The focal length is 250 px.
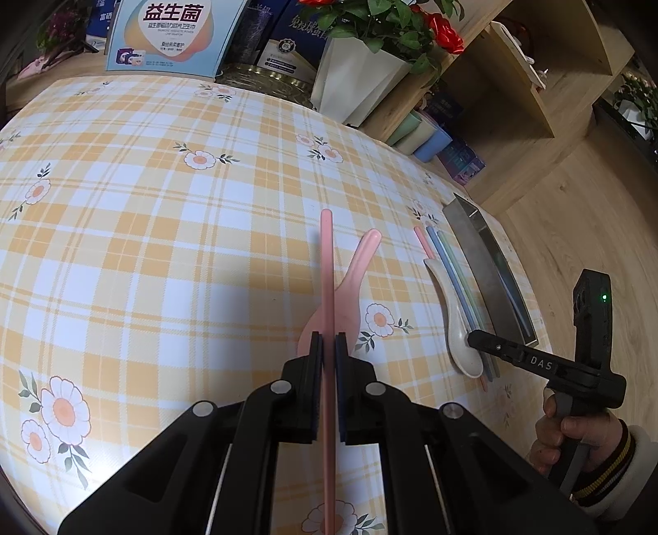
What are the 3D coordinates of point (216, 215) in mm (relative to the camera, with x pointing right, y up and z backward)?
(-85, 45, -177)

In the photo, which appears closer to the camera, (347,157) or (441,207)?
(347,157)

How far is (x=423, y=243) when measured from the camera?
0.30m

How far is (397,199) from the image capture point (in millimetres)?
335

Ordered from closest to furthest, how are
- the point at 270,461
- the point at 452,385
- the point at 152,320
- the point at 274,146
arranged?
1. the point at 270,461
2. the point at 152,320
3. the point at 452,385
4. the point at 274,146

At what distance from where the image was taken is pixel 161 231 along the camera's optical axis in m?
0.15

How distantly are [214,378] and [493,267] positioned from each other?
36.8 centimetres

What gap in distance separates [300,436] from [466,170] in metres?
0.82

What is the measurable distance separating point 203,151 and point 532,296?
0.79m

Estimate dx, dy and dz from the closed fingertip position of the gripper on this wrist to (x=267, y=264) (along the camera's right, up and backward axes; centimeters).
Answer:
(-4.3, 4.1, -4.8)

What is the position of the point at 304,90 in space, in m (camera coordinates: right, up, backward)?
(-0.053, 0.439, -0.489)

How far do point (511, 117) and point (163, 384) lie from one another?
0.96 metres

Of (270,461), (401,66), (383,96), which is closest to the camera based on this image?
(270,461)

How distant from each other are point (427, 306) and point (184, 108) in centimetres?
36.7

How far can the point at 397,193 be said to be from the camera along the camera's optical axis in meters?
0.35

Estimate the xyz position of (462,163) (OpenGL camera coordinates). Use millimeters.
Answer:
(419, 341, -646)

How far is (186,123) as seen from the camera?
0.21m

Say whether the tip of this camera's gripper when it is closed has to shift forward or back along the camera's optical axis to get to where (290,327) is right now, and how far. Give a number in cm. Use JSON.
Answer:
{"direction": "forward", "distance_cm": 3.3}

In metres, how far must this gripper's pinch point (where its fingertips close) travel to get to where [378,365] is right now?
0.07

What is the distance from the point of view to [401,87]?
15.10 inches

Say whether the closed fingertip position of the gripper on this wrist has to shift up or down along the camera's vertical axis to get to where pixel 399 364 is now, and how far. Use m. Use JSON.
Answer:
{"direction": "down", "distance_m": 0.039}

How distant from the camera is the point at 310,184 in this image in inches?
9.96

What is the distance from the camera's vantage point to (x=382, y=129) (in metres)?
0.44

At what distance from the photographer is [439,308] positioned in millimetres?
256

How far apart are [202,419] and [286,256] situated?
14.3 centimetres

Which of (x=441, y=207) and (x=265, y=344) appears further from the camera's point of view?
(x=441, y=207)

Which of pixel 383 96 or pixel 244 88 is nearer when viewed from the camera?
pixel 244 88
